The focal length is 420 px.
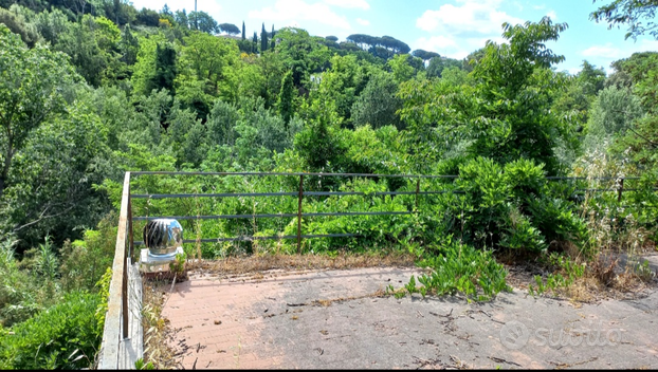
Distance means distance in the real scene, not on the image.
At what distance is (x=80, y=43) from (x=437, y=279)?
5505cm

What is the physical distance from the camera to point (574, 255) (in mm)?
5738

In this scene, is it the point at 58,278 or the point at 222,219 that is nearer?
the point at 222,219

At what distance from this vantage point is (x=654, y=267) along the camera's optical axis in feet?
20.1

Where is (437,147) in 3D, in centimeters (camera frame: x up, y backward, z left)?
(76, -820, -213)

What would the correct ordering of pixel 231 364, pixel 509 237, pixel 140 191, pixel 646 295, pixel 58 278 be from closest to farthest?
pixel 231 364, pixel 646 295, pixel 509 237, pixel 58 278, pixel 140 191

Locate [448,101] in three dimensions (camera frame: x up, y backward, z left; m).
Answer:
(1.56, -7.75, -2.21)

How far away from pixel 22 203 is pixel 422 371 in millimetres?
20613

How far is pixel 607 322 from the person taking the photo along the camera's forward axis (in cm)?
405

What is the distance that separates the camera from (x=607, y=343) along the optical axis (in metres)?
3.57

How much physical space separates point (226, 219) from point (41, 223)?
16.6 metres

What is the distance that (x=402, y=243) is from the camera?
604cm

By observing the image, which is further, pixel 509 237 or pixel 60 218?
pixel 60 218

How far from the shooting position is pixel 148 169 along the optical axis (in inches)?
658

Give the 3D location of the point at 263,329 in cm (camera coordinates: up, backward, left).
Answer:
(-121, -352, 55)

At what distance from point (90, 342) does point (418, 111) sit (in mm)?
6418

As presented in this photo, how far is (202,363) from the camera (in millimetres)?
2920

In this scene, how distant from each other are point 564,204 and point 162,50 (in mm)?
48978

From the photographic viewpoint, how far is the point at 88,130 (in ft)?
63.2

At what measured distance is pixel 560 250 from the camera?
6117mm

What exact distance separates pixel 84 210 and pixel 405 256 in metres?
19.5

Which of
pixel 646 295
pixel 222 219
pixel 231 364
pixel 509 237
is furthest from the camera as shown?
pixel 222 219

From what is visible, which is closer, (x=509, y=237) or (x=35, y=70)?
(x=509, y=237)
